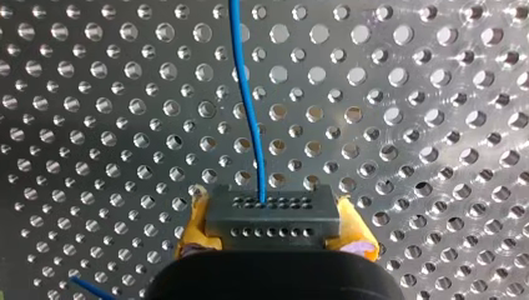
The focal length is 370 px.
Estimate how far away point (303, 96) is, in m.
0.199
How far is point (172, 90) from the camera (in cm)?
20.8
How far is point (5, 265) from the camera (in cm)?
26.9
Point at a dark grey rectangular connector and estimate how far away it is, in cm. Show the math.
Pixel: (288, 223)
Edges: (206, 218), (338, 217)
Size in pixels = √((338 − 206)² + (218 − 217)²) = 132 px
Actual size ≈ 4.4 cm
Distance = focal length × actual size ÷ size in pixels = 370 × 4.4 ÷ 132 = 12.3 cm
